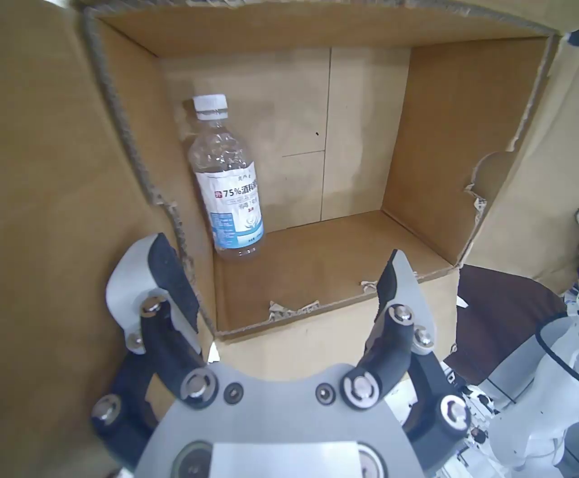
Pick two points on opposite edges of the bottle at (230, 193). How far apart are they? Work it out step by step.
Physical size ≈ 17.1 cm
Edges: (201, 96), (249, 254)
Size in the image = √((249 - 201)² + (254 - 96)²) = 165 px
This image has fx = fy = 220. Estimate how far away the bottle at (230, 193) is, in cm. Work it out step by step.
Distance = focal length × physical size / size in the image = 220 × 17.1 / 165 = 22.8 cm
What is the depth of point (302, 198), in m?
0.31
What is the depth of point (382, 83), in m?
0.26
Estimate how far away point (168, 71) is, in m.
0.20
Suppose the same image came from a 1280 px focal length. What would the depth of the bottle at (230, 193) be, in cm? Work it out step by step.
Distance = focal length × physical size / size in the image = 1280 × 17.1 / 165 = 132.7 cm
